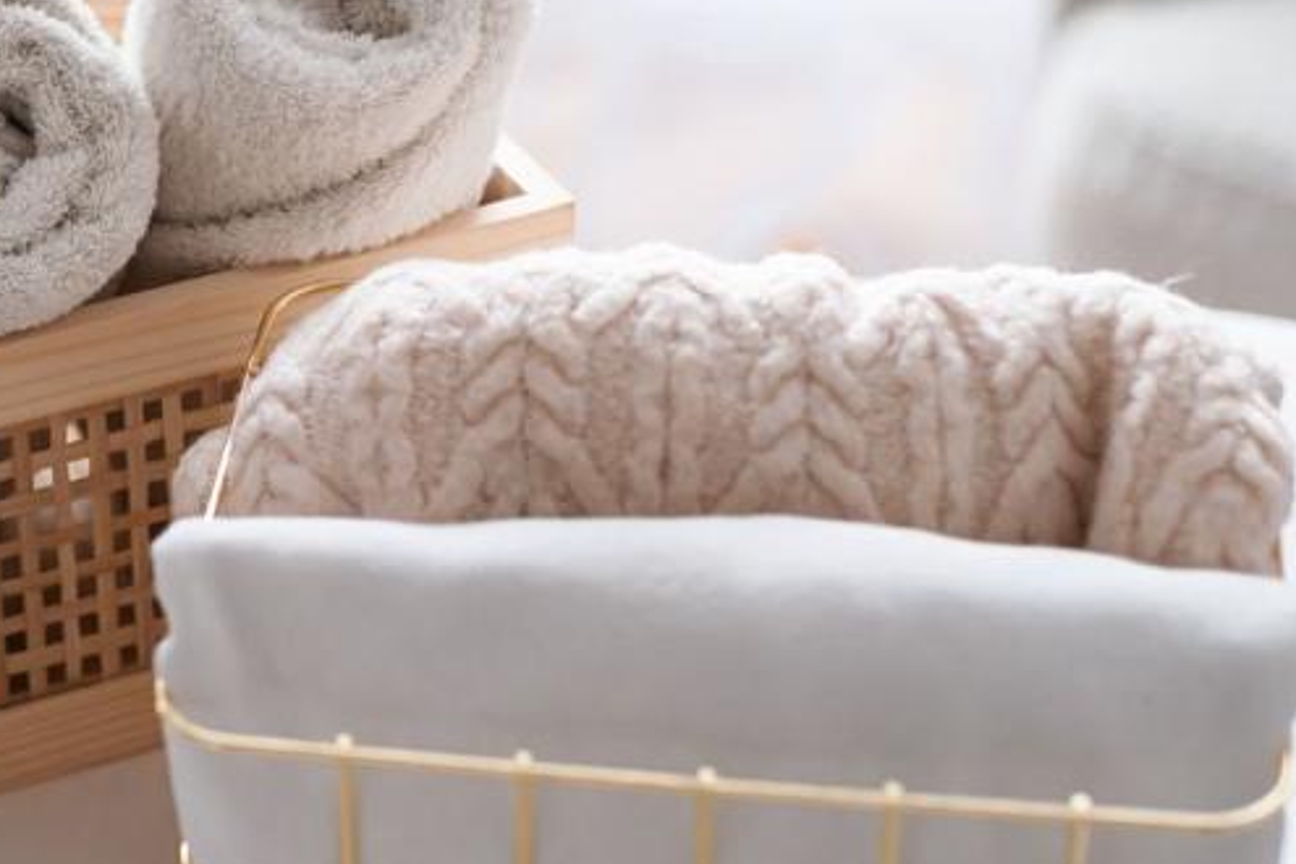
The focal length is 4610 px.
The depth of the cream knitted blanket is 107 centimetres.
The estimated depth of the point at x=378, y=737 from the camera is 104 centimetres.
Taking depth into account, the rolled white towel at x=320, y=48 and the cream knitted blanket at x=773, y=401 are 17 centimetres apart.
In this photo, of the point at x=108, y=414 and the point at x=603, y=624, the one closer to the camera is the point at x=603, y=624.
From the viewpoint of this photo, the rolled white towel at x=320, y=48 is 117 centimetres away.
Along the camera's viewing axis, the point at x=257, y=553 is 104 centimetres out.
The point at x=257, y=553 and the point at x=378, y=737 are 5 centimetres apart.
